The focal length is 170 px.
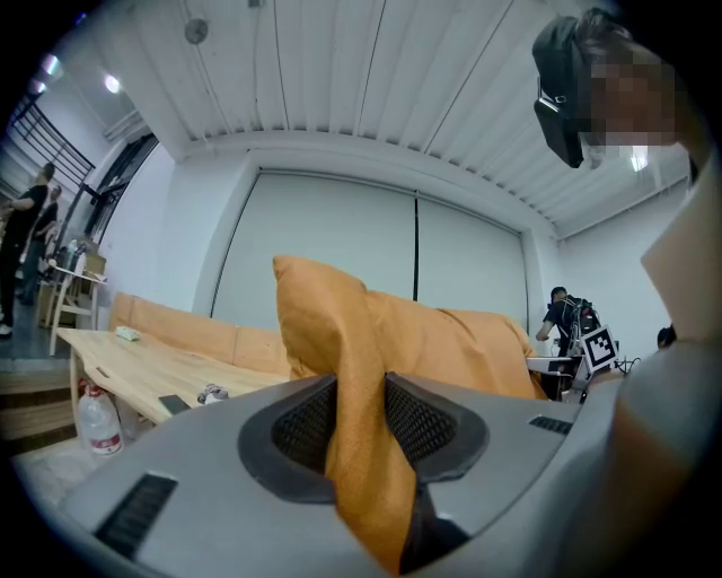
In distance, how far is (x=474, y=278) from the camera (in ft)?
5.212

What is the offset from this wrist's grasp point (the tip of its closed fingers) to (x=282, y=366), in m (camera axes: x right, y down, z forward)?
(-0.492, 0.430, 0.873)

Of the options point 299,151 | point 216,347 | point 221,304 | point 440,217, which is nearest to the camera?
point 216,347

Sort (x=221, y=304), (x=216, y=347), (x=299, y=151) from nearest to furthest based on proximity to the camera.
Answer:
(x=216, y=347) → (x=221, y=304) → (x=299, y=151)

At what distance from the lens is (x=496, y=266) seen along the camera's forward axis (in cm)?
167.8

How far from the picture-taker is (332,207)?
150.9cm

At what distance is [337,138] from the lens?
1.344m

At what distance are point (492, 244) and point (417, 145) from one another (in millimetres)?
1433

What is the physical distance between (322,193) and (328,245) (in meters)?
0.584

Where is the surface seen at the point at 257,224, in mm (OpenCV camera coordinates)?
(-926, -614, 1377)

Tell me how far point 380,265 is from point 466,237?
1.107 m

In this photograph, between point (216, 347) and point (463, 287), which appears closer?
point (216, 347)

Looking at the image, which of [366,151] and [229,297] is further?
[366,151]

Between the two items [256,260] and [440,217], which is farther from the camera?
[440,217]

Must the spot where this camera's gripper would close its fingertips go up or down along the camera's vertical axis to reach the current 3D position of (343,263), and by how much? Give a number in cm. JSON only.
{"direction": "up", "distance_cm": 28.1}

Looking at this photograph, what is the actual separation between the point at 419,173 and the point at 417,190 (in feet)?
0.670

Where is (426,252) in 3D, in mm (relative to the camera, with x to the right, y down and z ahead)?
(659, -370, 1554)

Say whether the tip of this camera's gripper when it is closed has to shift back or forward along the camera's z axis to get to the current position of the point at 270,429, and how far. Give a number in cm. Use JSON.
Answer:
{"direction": "back", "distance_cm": 5.2}

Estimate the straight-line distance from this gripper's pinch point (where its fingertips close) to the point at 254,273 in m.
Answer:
1.487

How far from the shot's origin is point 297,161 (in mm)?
1446

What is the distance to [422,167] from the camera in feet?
4.703

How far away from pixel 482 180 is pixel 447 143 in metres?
0.659

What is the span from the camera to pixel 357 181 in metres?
1.591

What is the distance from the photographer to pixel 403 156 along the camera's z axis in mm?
1419

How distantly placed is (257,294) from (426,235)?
164.6 cm

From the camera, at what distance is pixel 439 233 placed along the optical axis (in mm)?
1625

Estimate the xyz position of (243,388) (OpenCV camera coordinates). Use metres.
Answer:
(-0.529, 0.451, 0.629)
